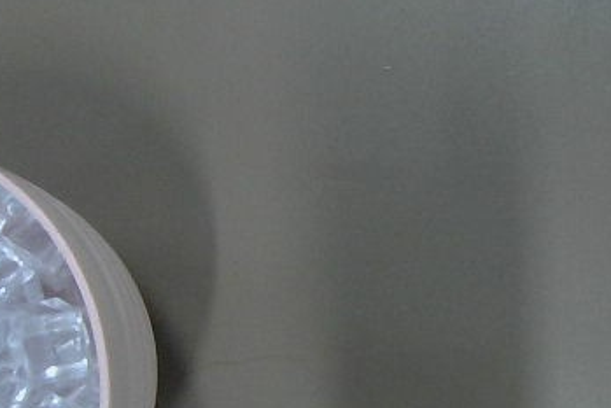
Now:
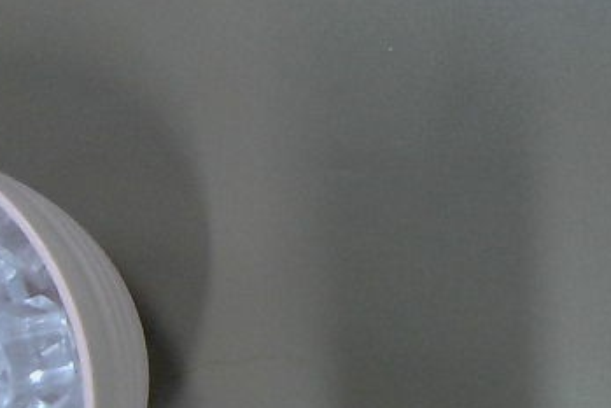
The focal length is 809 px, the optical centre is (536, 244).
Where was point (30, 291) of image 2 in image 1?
[45, 293]
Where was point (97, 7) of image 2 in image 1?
[112, 29]
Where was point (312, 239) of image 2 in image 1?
[312, 244]
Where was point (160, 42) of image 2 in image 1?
[171, 61]
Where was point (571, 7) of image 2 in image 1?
[556, 28]
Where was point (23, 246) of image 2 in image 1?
[44, 247]
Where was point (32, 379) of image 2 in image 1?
[47, 374]
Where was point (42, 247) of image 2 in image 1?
[66, 248]
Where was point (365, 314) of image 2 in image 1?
[362, 315]
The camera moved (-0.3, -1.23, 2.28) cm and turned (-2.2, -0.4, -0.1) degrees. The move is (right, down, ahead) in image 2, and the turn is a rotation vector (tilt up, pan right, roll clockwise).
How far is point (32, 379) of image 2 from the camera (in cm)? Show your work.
Match in image 1: (47, 374)
Lens distortion: small
With the camera's turn undone = (47, 374) rotated by (2.2, 0.4, 0.1) degrees = (57, 341)
Disparity in y = 341 − 379 = -38 px
Pixels from centre = 341 − 244 = 97 px
Depth = (focal length × move down − pixels from centre × move ahead) ÷ disparity = (809 × (-1.23) − 97 × 2.28) ÷ (-38) = (-995.07 − 221.16) ÷ (-38) = -1216.23 ÷ (-38) = 32.0 cm
